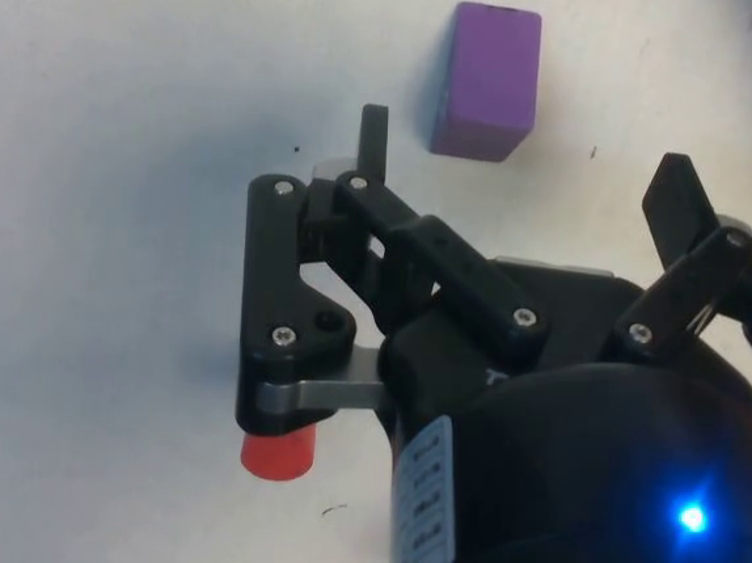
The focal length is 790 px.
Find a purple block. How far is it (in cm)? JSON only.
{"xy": [488, 104], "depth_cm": 26.2}
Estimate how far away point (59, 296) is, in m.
0.34
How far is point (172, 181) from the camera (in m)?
0.31
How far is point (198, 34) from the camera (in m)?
0.28
